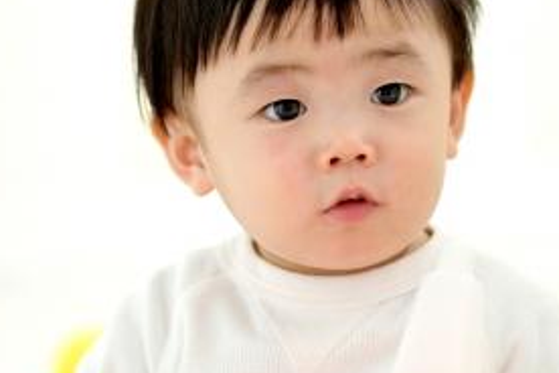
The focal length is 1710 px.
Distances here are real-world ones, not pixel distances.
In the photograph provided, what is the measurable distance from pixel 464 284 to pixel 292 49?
20 centimetres

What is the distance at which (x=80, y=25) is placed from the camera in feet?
14.2

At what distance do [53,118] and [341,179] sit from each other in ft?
10.9

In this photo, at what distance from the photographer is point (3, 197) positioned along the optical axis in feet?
14.1

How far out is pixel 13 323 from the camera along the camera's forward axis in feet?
11.2

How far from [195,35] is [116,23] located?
10.7 feet

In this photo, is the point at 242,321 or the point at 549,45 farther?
the point at 549,45

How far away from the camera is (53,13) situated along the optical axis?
4.30m

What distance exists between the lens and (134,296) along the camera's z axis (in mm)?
1196

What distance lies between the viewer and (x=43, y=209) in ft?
14.2

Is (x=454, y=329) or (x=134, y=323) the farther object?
(x=134, y=323)

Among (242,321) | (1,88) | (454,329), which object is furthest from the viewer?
(1,88)

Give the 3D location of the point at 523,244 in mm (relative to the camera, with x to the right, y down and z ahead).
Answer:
(618, 147, 4351)

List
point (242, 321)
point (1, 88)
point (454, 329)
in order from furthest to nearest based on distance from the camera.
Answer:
point (1, 88), point (242, 321), point (454, 329)

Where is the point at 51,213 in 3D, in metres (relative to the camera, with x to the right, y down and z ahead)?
(-0.58, 0.07, 4.32)

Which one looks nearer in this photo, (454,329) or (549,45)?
(454,329)

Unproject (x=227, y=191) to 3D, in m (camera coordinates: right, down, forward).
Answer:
(-0.03, 0.00, 1.14)

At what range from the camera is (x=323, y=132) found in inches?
42.1

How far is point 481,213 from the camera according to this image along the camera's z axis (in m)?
4.64

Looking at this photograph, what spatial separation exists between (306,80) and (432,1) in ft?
0.32

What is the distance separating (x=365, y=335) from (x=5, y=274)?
322 cm

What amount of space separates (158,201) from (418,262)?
10.9 feet

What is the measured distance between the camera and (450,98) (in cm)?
115
